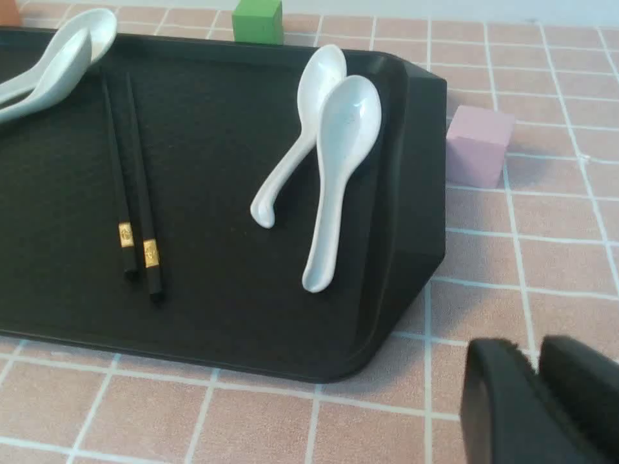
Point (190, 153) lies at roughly 41.0 cm from the camera.
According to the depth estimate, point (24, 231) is 35.0 cm from the camera.
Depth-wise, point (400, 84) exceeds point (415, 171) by 8.4 cm.
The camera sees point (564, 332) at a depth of 31.1 cm.
